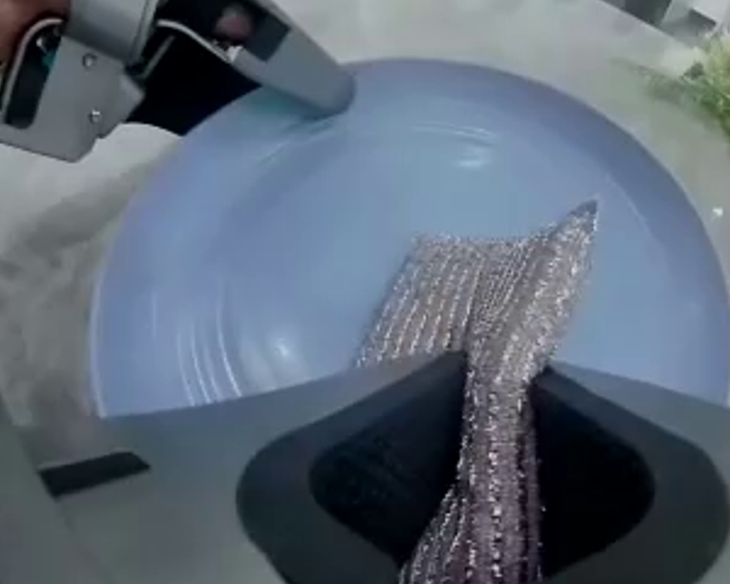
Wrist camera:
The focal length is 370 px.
- Would you say the surface at (271, 244) or the surface at (434, 295) is farther from the camera?
- The surface at (271, 244)
- Would you say the surface at (604, 195) or the surface at (346, 108) is farther from the camera?
- The surface at (346, 108)
- From the camera, how far is the plate near (246, 251), in meters?
- About 0.178 m
- What distance separates the surface at (242, 239) from the camera, in meters?
- About 0.179 m
